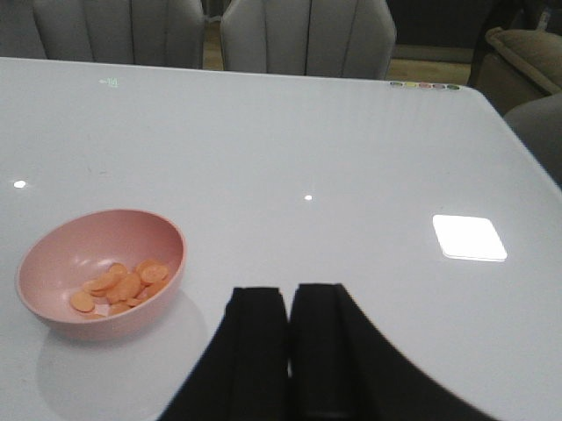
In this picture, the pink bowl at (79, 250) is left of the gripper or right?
left

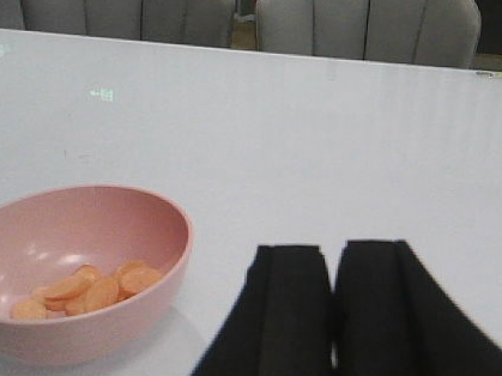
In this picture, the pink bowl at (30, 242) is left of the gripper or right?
left

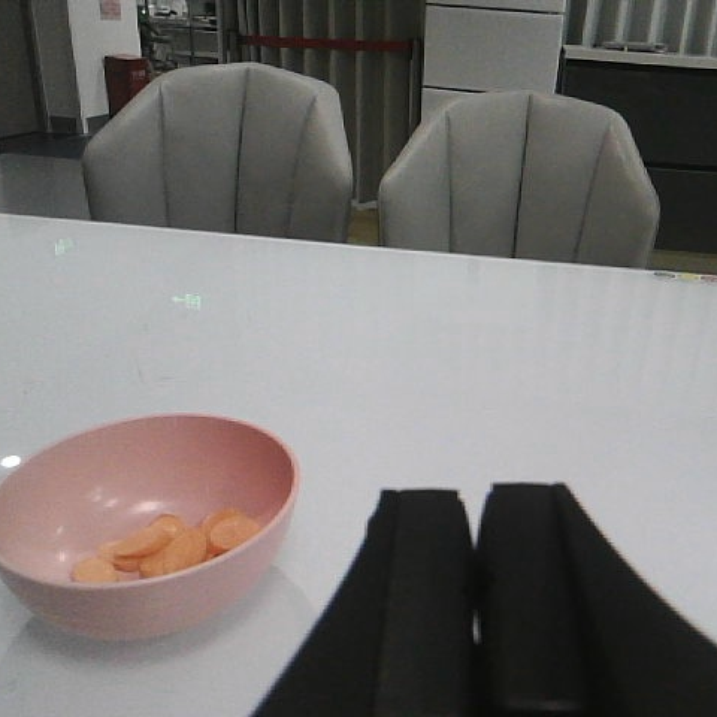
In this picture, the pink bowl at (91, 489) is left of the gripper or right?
left

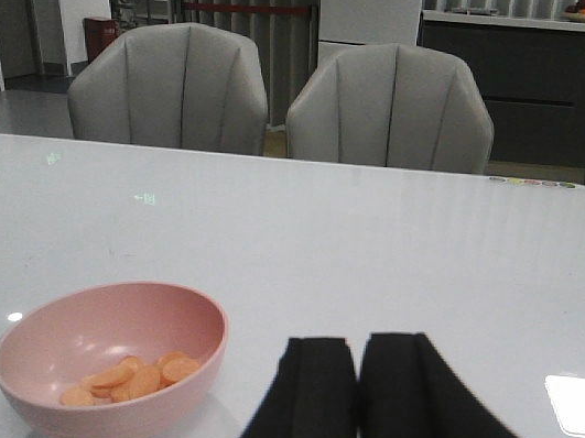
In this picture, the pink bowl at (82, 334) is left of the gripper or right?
left

